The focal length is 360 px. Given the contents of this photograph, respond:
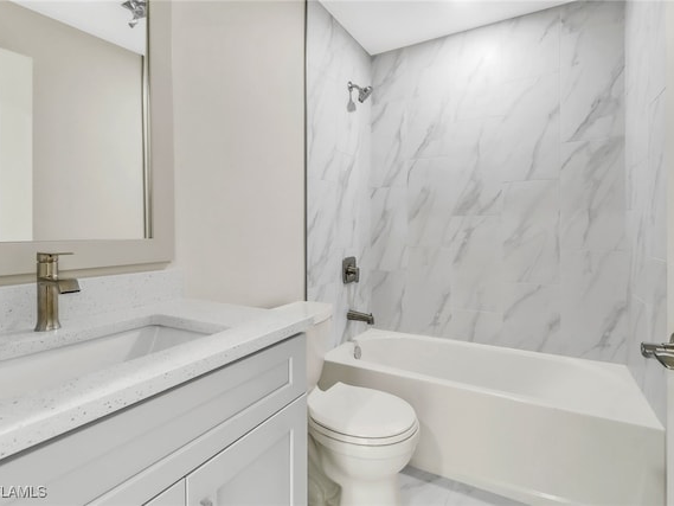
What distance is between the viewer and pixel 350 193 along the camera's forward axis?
8.15ft

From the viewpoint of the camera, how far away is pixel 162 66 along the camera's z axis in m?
1.22

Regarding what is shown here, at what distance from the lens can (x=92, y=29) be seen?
1073 millimetres

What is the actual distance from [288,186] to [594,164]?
67.5 inches

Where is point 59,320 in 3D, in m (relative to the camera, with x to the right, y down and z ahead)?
(-0.72, 0.18, 0.95)

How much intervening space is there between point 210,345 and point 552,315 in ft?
6.83

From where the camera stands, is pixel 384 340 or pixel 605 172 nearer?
pixel 605 172

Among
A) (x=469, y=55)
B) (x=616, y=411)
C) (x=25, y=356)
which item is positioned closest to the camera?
(x=25, y=356)

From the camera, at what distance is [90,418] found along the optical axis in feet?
1.71

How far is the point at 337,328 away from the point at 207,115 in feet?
4.83

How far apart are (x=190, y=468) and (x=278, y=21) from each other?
192 centimetres

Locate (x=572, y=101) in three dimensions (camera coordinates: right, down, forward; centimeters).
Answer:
(136, -87, 204)

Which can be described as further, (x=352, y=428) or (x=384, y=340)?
(x=384, y=340)

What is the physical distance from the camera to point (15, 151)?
2.97ft

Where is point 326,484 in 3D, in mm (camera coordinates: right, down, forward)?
(-46, 1030, 1604)

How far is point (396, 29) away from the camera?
232cm

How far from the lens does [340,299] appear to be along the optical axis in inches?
93.0

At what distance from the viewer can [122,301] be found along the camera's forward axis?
111 cm

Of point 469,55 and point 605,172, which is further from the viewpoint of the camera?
point 469,55

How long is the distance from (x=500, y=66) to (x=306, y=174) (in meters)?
1.42

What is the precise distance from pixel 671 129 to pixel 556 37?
183 centimetres

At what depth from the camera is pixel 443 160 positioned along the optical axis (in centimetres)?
243

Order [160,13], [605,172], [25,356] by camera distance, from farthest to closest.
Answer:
[605,172]
[160,13]
[25,356]
